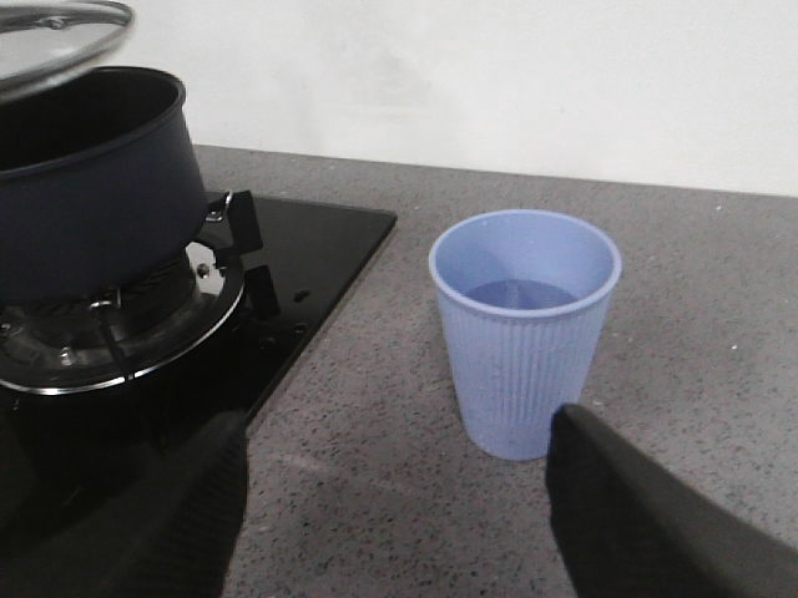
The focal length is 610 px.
If the hand keeps moving straight where it points, how far until the fingertips are level with the light blue ribbed plastic cup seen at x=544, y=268? 19.2cm
teleop check: sideways distance from claw to the light blue ribbed plastic cup? right 7.3cm
